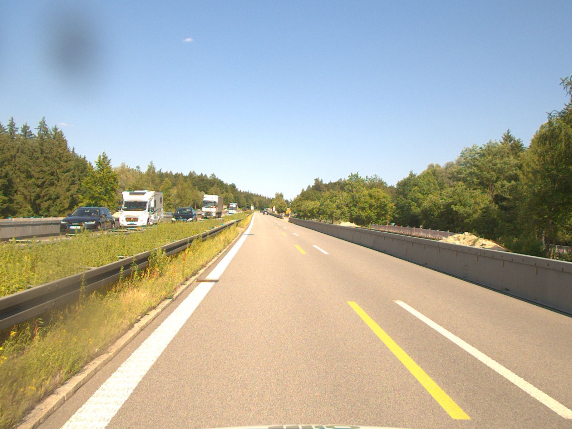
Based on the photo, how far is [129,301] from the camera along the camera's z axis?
862cm

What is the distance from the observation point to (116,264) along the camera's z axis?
8728 mm

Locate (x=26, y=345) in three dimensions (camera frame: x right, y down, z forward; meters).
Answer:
(-2.28, 1.10, 5.07)

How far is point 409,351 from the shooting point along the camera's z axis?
21.5 feet

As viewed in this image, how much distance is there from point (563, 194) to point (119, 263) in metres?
22.5

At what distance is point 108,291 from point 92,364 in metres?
3.28

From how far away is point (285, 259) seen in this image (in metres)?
19.4

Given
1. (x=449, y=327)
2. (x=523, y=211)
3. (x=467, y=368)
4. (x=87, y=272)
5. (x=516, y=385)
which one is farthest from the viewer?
(x=523, y=211)

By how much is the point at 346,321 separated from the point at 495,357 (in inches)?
98.4

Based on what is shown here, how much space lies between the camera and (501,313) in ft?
29.5

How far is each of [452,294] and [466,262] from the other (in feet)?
11.4

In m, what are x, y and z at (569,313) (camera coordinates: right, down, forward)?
(4.39, 1.47, 8.97)

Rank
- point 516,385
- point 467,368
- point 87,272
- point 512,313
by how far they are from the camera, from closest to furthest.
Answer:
point 516,385 → point 467,368 → point 87,272 → point 512,313

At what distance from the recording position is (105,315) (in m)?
6.95

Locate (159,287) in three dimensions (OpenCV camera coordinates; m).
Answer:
(-2.24, 1.24, 10.24)

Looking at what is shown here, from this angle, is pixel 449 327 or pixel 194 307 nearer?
pixel 449 327

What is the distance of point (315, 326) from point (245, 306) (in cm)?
194

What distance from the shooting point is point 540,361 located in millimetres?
6102

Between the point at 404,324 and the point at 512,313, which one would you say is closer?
the point at 404,324

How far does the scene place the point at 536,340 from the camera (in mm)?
7164

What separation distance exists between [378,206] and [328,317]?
60056 mm

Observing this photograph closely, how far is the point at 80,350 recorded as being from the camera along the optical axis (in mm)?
5449

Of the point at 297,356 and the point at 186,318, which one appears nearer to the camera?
the point at 297,356
